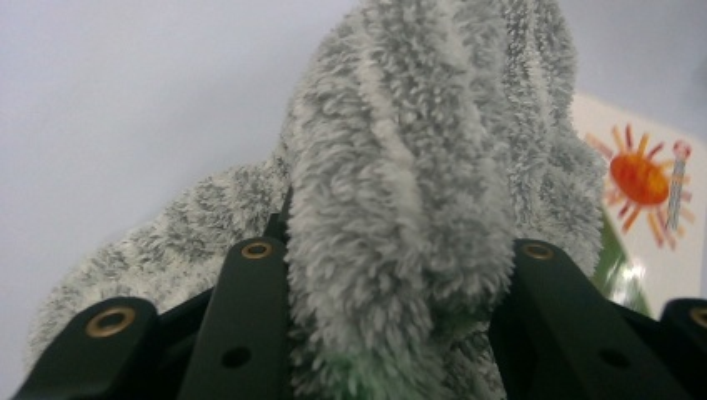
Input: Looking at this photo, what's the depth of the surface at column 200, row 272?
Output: It's roughly 11.0 cm from the lens.
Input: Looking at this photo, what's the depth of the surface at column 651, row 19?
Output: It's roughly 18.2 cm from the lens.
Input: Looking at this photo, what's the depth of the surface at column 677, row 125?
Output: It's roughly 15.9 cm from the lens.
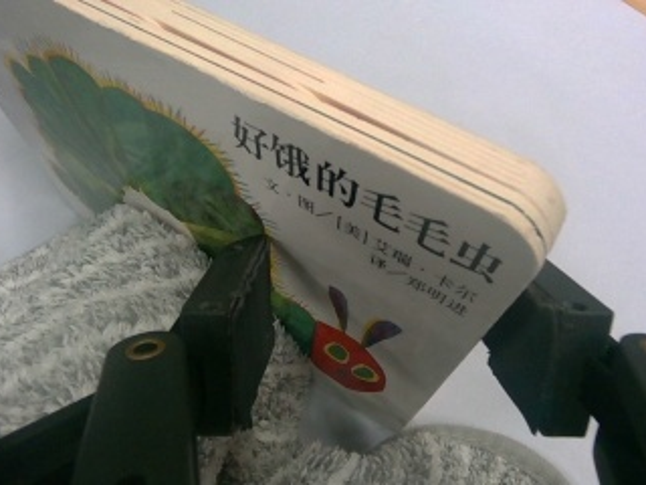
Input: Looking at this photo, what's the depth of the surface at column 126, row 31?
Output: It's roughly 6.9 cm from the lens.
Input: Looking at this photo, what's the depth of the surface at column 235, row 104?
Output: It's roughly 6.5 cm from the lens.
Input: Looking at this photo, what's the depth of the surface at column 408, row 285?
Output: It's roughly 7.2 cm from the lens.
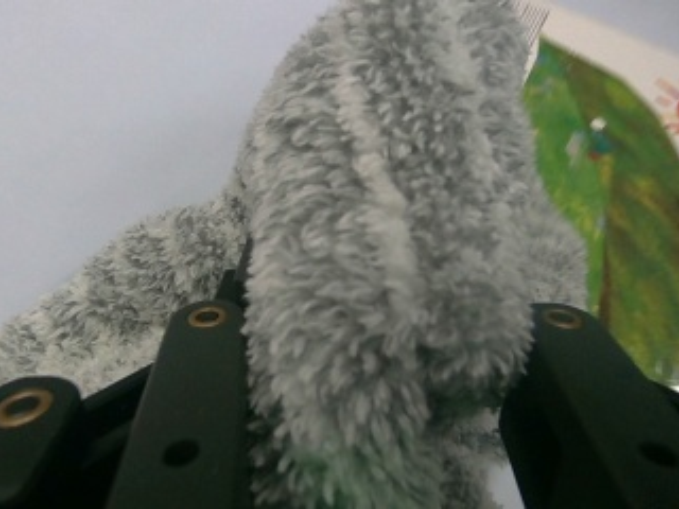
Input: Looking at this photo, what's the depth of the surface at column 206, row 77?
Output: It's roughly 21.2 cm from the lens.
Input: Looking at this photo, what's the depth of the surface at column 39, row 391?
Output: It's roughly 6.2 cm from the lens.
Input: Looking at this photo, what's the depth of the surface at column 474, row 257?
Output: It's roughly 7.2 cm from the lens.
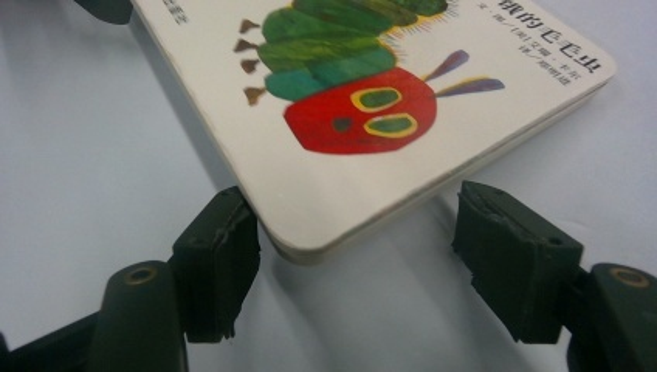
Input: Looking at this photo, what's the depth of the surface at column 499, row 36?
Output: It's roughly 11.7 cm from the lens.
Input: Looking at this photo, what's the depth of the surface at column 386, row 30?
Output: It's roughly 12.2 cm from the lens.
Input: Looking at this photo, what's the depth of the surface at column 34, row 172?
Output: It's roughly 14.4 cm from the lens.
